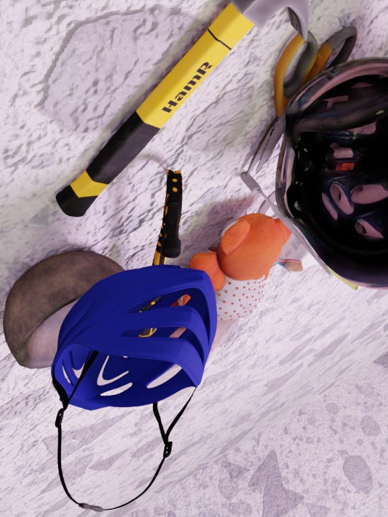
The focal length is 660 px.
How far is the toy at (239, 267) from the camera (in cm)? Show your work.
Opposite edges: (215, 298), (290, 231)
True size across the line of sight ~ 14.3 cm
Apparent size = sqrt((290 - 215)**2 + (298 - 231)**2) = 101 px
Depth = focal length * true size / apparent size = 660 * 14.3 / 101 = 93.4 cm
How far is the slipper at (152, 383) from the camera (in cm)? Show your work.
Opposite edges: (75, 374), (184, 329)
True size across the line of sight ~ 19.3 cm
Apparent size = sqrt((184 - 75)**2 + (374 - 329)**2) = 118 px
Depth = focal length * true size / apparent size = 660 * 19.3 / 118 = 107.9 cm
